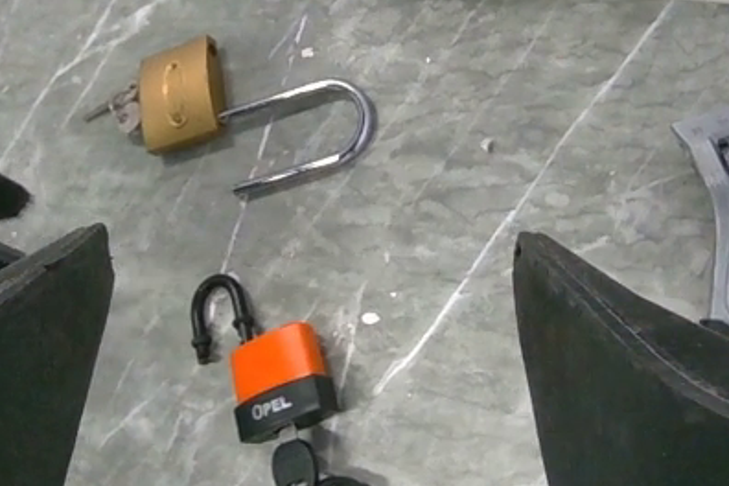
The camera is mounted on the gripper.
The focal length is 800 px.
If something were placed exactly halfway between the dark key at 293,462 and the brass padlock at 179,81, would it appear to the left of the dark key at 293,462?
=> Yes.
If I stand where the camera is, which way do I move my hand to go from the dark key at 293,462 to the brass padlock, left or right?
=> Left.
